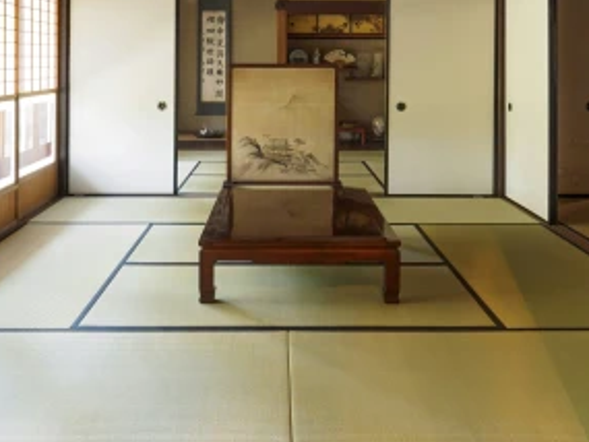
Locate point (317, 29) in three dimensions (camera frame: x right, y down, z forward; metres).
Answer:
(0.34, -2.85, 11.03)

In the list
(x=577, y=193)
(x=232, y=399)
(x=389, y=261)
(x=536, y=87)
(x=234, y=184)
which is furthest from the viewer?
(x=577, y=193)

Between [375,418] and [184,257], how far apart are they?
7.90 feet

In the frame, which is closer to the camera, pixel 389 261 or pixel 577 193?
pixel 389 261

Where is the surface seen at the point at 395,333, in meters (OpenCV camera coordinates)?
(0.47, 0.51, 3.72)

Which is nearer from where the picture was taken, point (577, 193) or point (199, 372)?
point (199, 372)

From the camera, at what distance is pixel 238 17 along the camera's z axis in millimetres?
10764

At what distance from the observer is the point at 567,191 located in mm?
7299

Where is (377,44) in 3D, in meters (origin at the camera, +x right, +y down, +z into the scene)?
(1.26, -2.72, 11.40)

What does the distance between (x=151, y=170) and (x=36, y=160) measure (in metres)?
1.12

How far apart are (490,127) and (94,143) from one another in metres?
3.78

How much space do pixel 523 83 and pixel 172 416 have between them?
15.5 feet

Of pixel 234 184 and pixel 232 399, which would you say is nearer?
pixel 232 399

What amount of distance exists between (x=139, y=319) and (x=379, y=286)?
138 cm

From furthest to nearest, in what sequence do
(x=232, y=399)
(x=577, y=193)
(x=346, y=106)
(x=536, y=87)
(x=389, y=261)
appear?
(x=346, y=106) > (x=577, y=193) > (x=536, y=87) > (x=389, y=261) > (x=232, y=399)

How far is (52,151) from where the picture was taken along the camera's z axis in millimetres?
7036

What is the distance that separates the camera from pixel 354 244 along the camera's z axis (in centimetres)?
406

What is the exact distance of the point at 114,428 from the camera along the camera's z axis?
2777 millimetres

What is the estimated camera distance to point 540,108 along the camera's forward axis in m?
6.18

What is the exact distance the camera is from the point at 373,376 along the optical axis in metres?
3.22

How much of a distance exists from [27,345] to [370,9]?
709 cm

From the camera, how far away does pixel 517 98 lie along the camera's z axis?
6655 mm

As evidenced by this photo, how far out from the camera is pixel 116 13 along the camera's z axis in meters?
6.98
